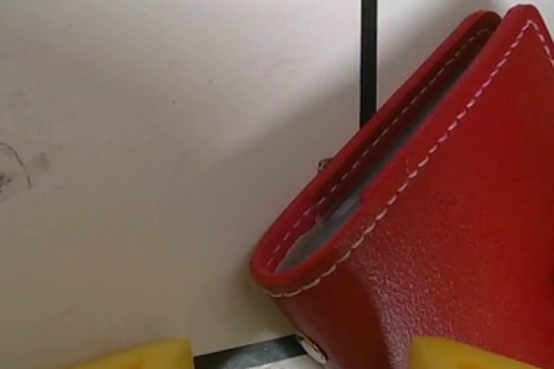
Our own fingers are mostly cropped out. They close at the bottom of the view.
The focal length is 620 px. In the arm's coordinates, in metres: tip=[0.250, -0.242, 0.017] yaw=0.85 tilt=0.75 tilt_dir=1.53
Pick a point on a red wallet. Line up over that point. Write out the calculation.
Red wallet: pixel (470, 220)
Where the gripper would land: (262, 345)
Offset right in the image ≈ 0.031 m
Offset up in the image ≈ 0.019 m
Image right, in the arm's axes = (cos(yaw), sin(yaw)) = (cos(0.85), sin(0.85)) = (0.660, 0.751)
Image up, in the arm's axes = (-sin(yaw), cos(yaw)) = (-0.751, 0.660)
Move = offset right · image right + offset up · image up = 0.031 · (0.660, 0.751) + 0.019 · (-0.751, 0.660) = (0.006, 0.036) m
New position = tip + move = (0.250, -0.242) + (0.006, 0.036) = (0.256, -0.206) m
Length of the move = √(0.006² + 0.036²) = 0.036 m
Lined up to begin with (within 0.02 m)? 0.036 ≥ 0.02, so no
